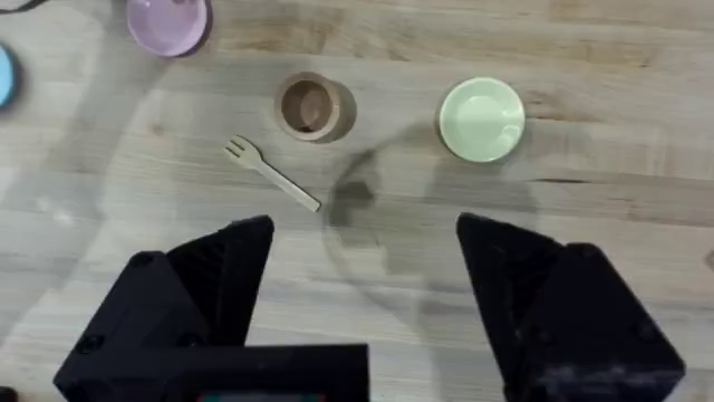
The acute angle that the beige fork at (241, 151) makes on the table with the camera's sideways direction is 40 deg.
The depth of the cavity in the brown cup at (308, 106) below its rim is 5cm.
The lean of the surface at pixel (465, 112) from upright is 88 deg.
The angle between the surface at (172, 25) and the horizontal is 3 deg.
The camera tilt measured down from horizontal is 83 deg.
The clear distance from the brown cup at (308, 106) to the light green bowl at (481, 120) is 8cm.
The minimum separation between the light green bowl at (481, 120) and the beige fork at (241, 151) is 14cm.
